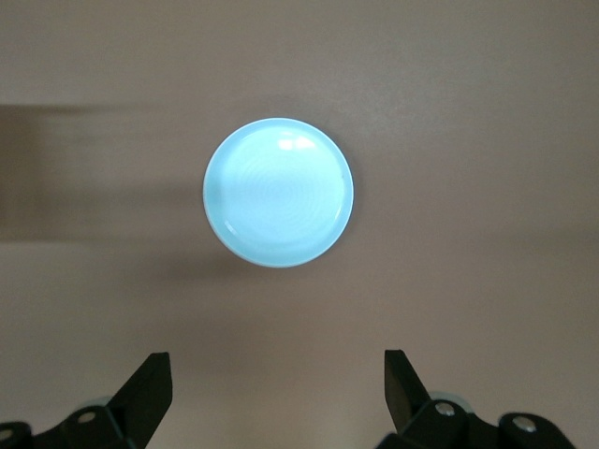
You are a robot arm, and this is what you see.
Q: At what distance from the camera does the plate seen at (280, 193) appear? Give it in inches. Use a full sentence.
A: Relative to the camera, the plate seen at (280, 193) sits at a depth of 18 inches.
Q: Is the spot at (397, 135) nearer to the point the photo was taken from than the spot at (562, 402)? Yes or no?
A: Yes
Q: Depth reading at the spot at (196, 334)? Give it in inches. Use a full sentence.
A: From the lens, the spot at (196, 334) is about 20 inches away.
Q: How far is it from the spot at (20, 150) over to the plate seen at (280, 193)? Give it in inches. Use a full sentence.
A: The 3D distance between the spot at (20, 150) and the plate seen at (280, 193) comes to 13 inches.
